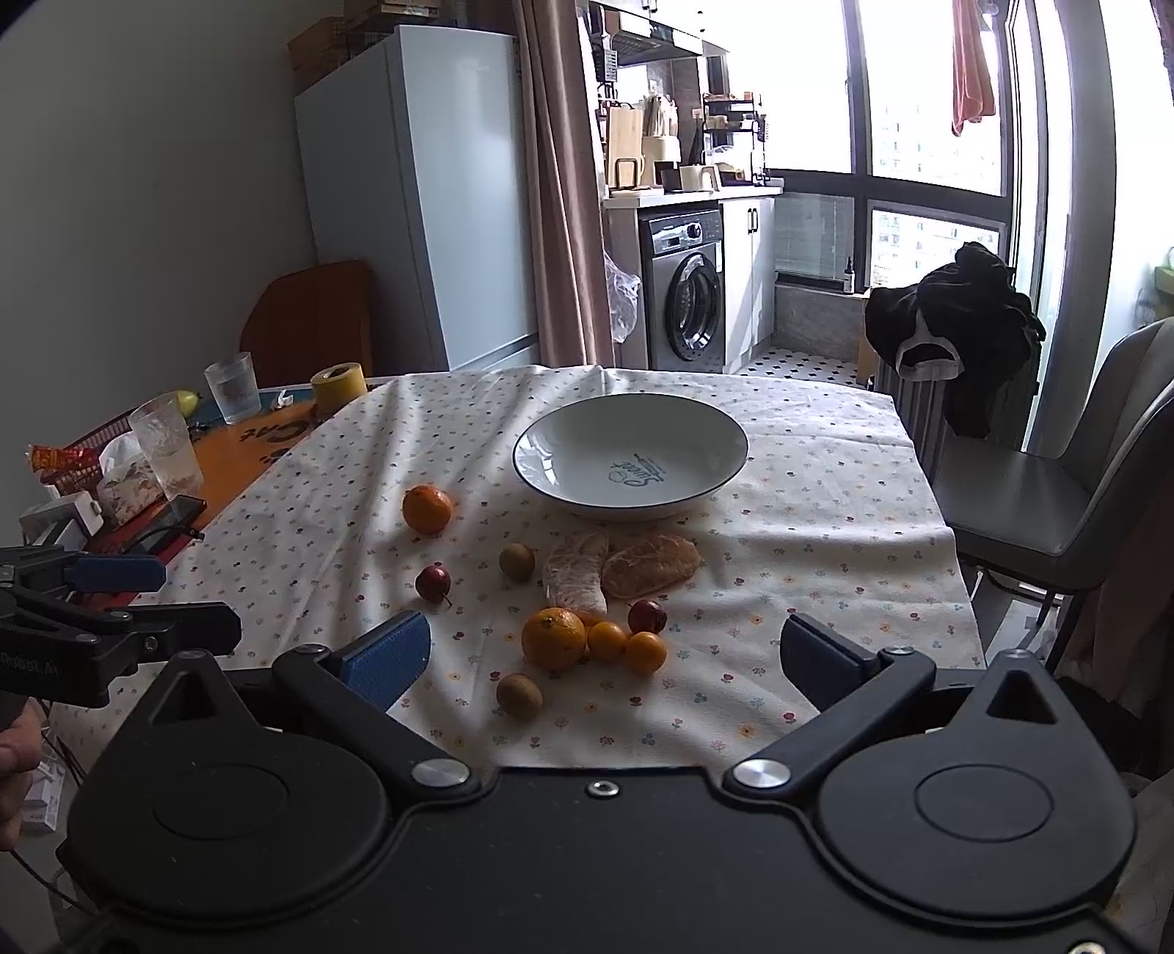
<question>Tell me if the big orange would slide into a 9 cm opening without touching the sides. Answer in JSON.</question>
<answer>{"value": true}</answer>
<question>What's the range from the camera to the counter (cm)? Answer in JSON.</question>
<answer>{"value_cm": 48.5}</answer>
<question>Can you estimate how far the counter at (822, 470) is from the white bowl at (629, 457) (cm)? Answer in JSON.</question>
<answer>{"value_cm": 18.5}</answer>
